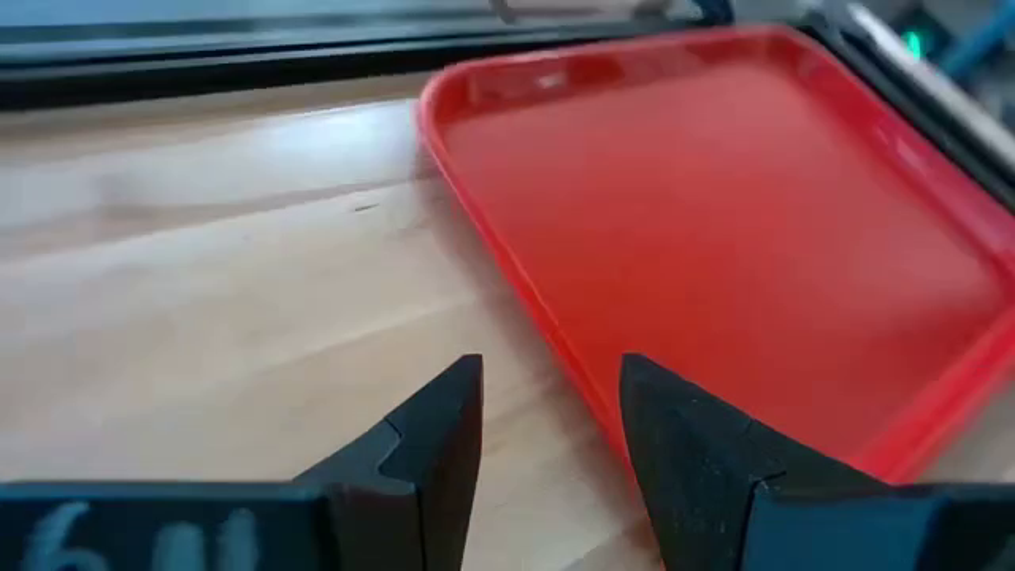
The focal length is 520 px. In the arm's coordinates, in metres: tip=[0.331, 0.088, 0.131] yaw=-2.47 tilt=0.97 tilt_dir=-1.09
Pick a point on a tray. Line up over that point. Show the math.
Tray: pixel (735, 230)
Spot straight below the gripper: (446, 510)
Offset right in the picture: about 0.191 m
Offset up in the picture: about 0.195 m
Picture right, in the arm's axes = (cos(yaw), sin(yaw)) = (cos(-2.47), sin(-2.47)) = (-0.783, -0.622)
Picture up, in the arm's axes = (-sin(yaw), cos(yaw)) = (0.622, -0.783)
Move = offset right * picture right + offset up * picture up = 0.191 * (-0.783, -0.622) + 0.195 * (0.622, -0.783) = (-0.028, -0.271) m
Goal = tip + move = (0.331, 0.088) + (-0.028, -0.271) = (0.303, -0.183) m
Length of the move = sqrt((-0.028)^2 + (-0.271)^2) = 0.272 m
Lined up to begin with (within 0.02 m)? 0.272 >= 0.02, so no
